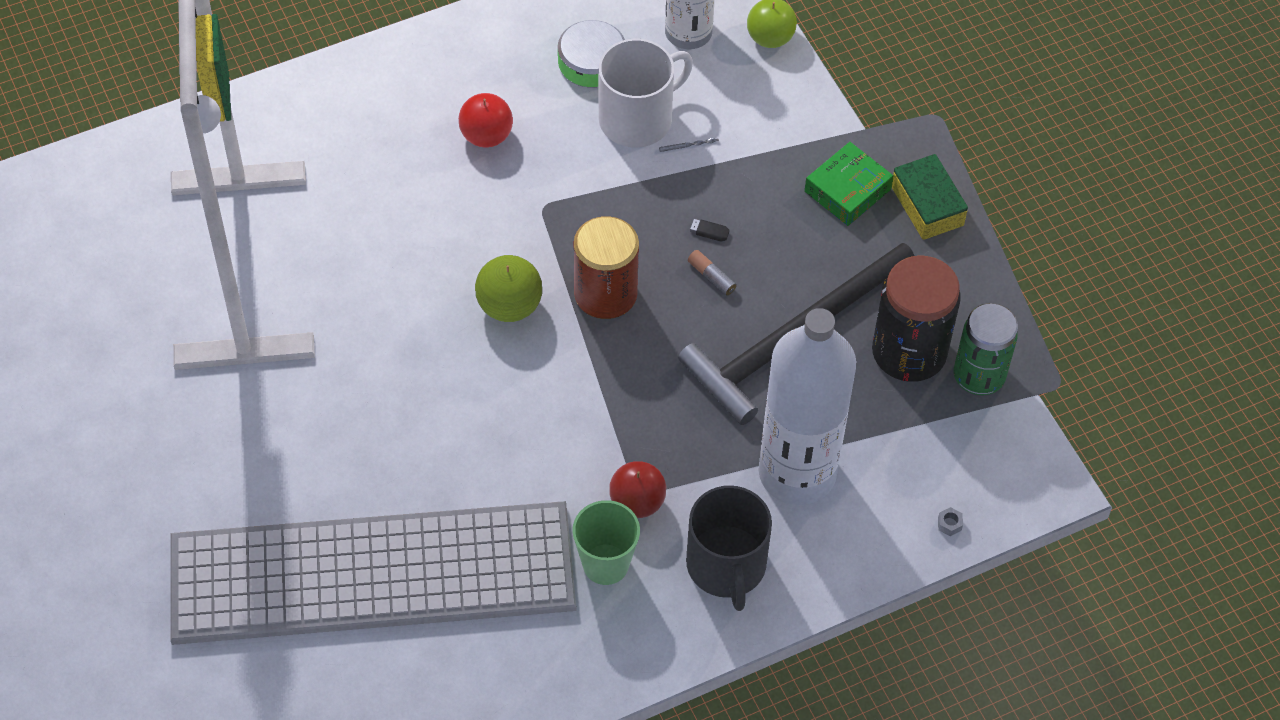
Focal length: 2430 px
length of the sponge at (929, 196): 0.1 m
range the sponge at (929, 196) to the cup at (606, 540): 0.6 m
